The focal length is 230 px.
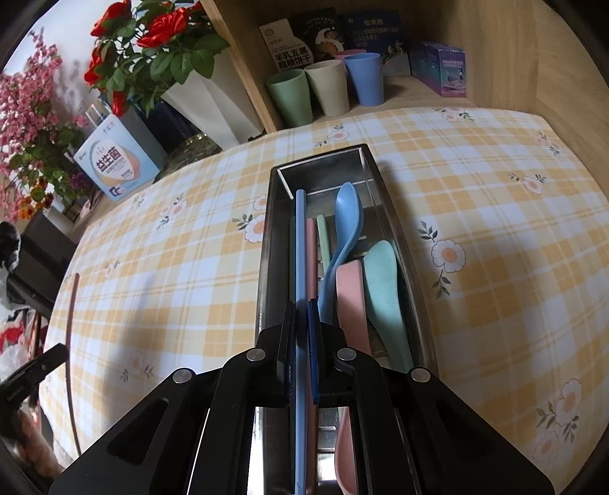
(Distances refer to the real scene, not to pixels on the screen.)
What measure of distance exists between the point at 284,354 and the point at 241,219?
0.203 m

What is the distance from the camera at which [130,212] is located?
40.9 cm

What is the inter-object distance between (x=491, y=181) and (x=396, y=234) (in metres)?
0.165

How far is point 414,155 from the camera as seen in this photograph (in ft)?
0.766

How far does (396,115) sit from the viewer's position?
0.963 ft

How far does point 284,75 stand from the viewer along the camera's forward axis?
337 mm

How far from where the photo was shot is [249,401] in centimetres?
5.8

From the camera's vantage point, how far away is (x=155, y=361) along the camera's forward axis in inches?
7.33

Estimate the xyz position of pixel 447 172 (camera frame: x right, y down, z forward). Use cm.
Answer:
(15.6, -8.6, 20.5)

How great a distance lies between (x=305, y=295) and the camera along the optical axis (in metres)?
0.125

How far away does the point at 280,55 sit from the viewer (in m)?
0.387

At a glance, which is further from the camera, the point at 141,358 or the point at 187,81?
the point at 187,81

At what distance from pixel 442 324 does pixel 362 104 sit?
42.2cm

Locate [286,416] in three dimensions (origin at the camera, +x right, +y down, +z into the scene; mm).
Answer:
(-9, 104, 124)

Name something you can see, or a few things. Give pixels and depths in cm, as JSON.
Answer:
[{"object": "blue chopstick", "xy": [301, 267], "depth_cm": 13.5}, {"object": "spoons", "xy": [365, 274], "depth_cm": 14.4}, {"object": "metal tray", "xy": [404, 244], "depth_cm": 13.2}]

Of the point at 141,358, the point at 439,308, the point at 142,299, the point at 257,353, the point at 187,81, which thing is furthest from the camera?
the point at 187,81

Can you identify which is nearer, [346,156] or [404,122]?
[346,156]

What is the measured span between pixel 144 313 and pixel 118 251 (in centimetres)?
19.7
